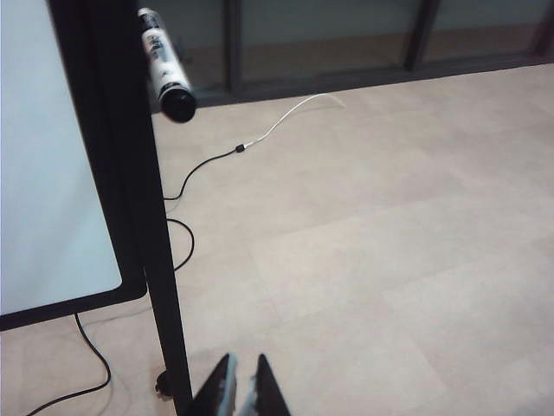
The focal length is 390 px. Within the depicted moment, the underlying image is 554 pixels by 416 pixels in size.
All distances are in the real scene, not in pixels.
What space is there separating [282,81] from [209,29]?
464 mm

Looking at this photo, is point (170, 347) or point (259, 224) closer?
point (170, 347)

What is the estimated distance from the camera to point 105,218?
252mm

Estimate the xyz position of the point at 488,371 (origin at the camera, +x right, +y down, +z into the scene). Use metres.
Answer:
(0.528, 0.420, 1.011)

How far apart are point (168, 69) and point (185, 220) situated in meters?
1.213

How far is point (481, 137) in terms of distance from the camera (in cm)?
196.2

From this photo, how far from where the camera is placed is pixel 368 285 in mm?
1199

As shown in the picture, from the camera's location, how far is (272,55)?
1968 millimetres

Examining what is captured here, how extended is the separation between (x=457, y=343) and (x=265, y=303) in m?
0.532

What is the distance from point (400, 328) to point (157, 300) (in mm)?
929

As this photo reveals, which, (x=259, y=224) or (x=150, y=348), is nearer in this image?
(x=150, y=348)

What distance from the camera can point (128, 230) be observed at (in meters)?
0.262

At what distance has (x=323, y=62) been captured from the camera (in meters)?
2.106

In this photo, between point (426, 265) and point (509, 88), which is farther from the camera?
point (509, 88)

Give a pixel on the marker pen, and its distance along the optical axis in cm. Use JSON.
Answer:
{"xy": [164, 65], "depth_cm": 18.4}

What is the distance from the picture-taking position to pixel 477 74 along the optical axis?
8.420 ft

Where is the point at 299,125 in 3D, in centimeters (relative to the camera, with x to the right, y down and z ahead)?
(8.7, -39.5, 191.0)

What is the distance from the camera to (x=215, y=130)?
1820mm
